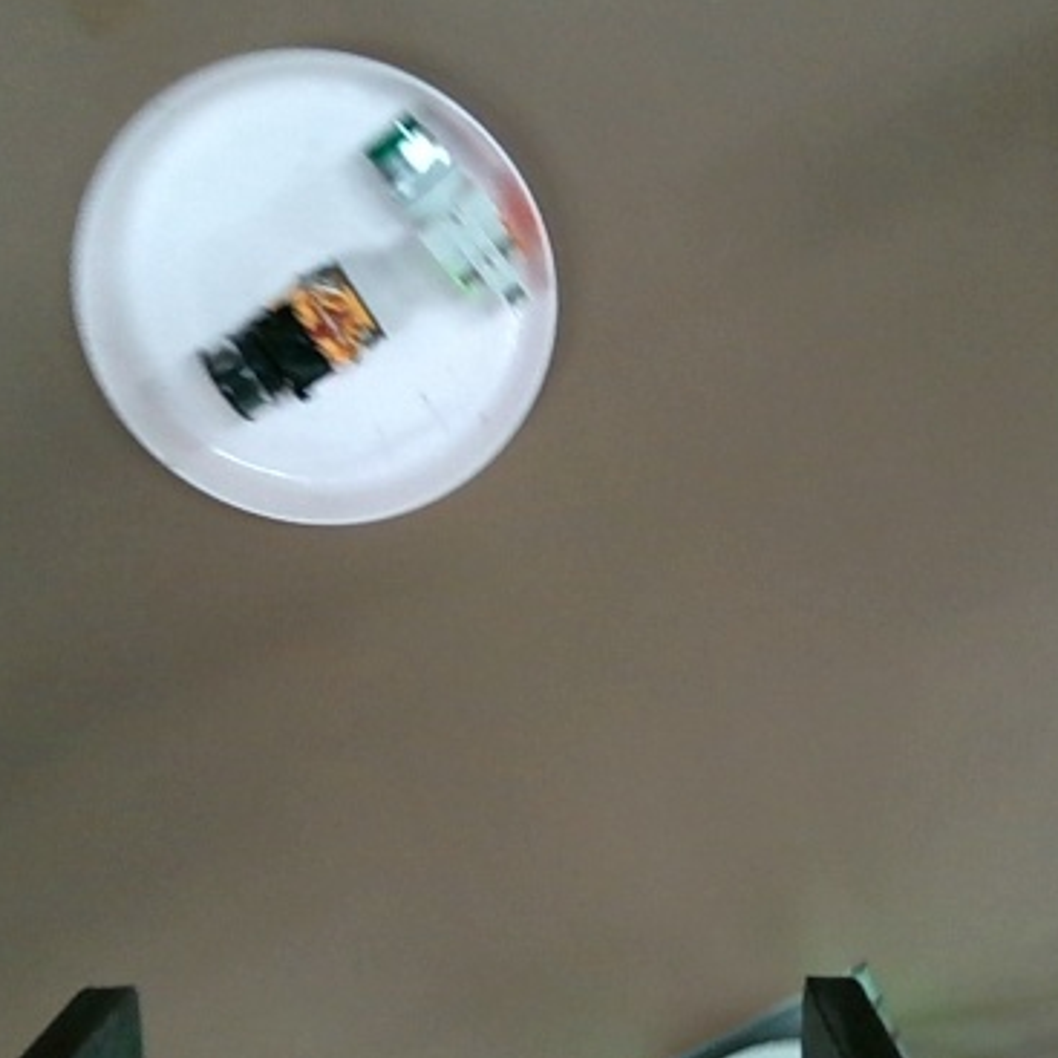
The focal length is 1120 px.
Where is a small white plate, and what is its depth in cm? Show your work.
Pixel: (237, 183)
Edges: (73, 286), (554, 286)
Size in the image = 554 - 73 = 481 px
True size: about 18.8 cm
Distance = focal length * true size / size in the image = 1120 * 18.8 / 481 = 43.8 cm
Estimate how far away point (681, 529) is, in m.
0.531
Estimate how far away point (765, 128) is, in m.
0.459
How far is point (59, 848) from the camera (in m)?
0.539
